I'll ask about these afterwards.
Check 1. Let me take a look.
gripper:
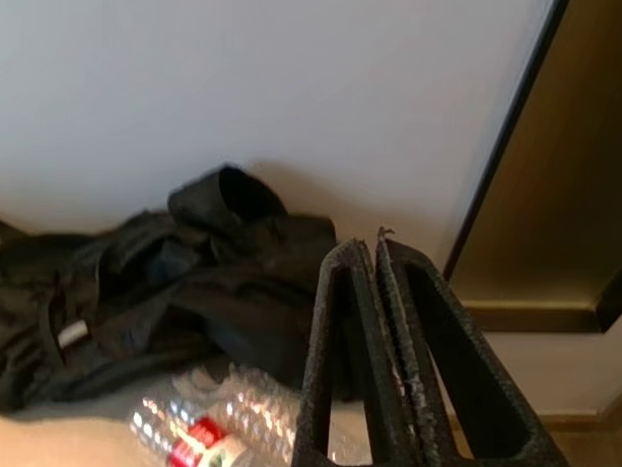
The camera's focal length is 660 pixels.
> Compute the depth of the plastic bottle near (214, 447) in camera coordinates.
23.5 in
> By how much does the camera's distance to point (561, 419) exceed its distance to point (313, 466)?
53.0 in
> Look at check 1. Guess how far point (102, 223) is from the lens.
31.7 in
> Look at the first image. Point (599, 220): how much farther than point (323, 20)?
11.0 in
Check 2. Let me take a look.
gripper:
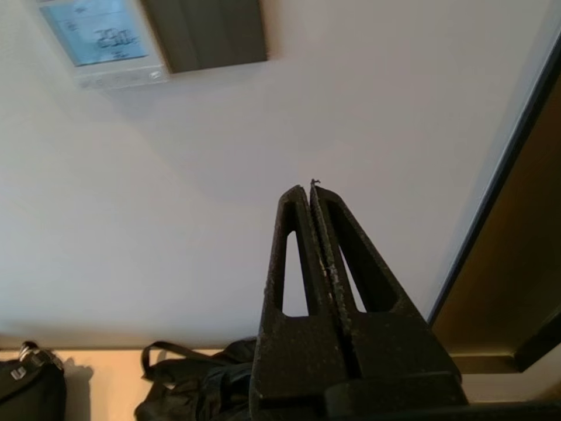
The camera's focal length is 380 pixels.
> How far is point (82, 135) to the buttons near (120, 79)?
3.9 in
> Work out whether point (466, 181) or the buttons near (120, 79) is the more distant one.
point (466, 181)
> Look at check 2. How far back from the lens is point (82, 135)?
15.5 in
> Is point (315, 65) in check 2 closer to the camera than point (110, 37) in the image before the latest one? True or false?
true
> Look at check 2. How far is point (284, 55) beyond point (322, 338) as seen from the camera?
9.7 in
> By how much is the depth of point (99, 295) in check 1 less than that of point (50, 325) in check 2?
6.3 in
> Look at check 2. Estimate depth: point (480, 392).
47.3 in
